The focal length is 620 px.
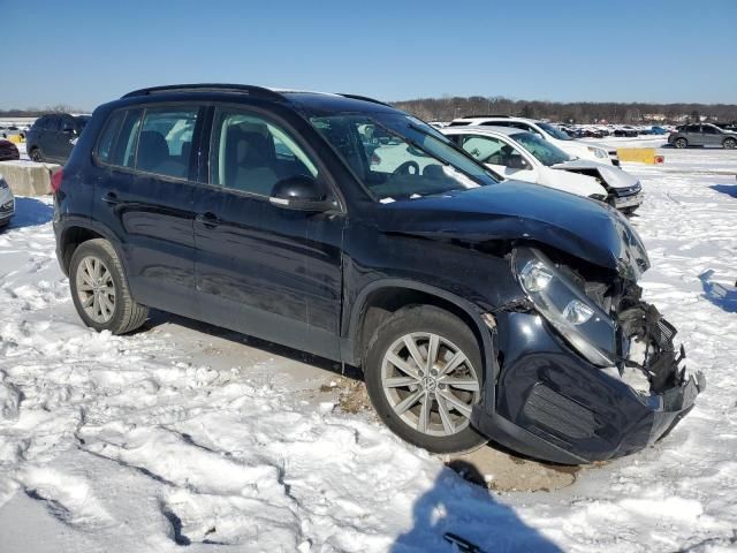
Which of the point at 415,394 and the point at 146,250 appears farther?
the point at 146,250

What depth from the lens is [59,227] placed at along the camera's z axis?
517 centimetres

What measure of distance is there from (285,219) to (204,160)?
89 cm

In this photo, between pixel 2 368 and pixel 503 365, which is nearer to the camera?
pixel 503 365

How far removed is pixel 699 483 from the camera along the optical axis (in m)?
3.15

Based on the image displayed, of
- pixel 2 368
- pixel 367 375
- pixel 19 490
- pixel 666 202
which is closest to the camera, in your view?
pixel 19 490

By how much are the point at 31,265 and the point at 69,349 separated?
10.6ft

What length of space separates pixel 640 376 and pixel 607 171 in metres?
8.48

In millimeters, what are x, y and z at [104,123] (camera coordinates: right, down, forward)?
(-2100, -1213, 4930)

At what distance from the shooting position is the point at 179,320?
219 inches

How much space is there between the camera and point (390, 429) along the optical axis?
3523 millimetres

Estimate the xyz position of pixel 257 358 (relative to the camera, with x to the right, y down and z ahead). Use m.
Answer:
(-0.84, 0.62, 4.69)

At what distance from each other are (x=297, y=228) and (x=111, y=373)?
1.80m

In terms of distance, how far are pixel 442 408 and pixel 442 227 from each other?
964 mm

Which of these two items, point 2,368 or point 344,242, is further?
point 2,368

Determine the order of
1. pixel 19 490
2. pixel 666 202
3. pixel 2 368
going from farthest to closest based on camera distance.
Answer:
pixel 666 202 → pixel 2 368 → pixel 19 490

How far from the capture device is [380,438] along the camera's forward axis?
3521 millimetres

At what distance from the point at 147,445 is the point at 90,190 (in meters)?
2.38

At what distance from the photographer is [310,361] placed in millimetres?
4660

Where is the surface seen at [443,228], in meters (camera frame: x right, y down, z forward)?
(0.39, -0.25, 3.23)

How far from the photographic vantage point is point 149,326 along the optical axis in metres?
5.40

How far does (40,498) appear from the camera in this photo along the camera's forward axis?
292 centimetres

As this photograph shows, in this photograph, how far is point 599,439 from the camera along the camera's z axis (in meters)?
2.91
